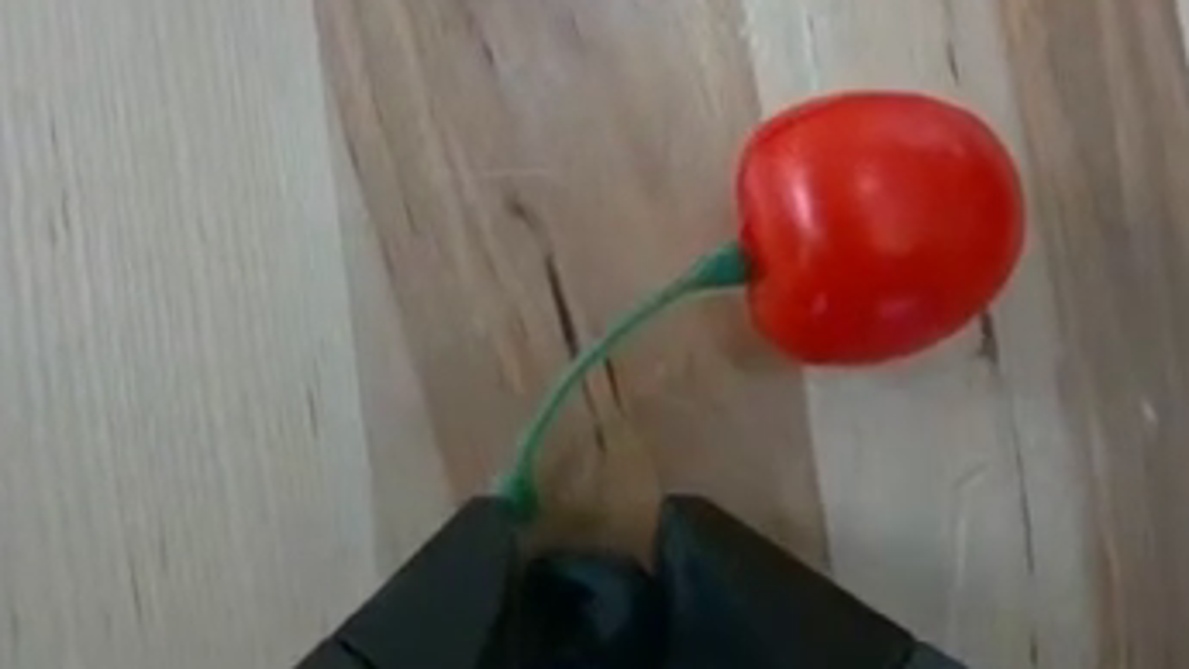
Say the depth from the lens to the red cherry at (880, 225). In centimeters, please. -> Its depth is about 9.6 cm.
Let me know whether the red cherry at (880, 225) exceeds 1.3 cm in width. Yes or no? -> Yes.
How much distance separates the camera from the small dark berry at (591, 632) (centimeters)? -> Approximately 10.1 cm.
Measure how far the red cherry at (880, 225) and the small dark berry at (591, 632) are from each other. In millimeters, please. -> Estimated: 44 mm.
